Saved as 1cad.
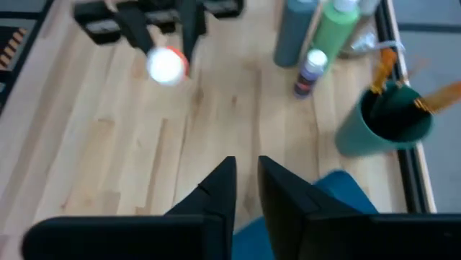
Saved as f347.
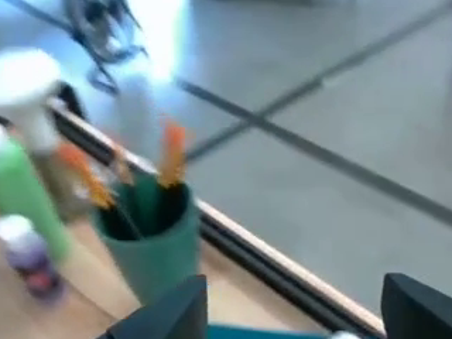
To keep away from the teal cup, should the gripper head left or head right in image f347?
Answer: right
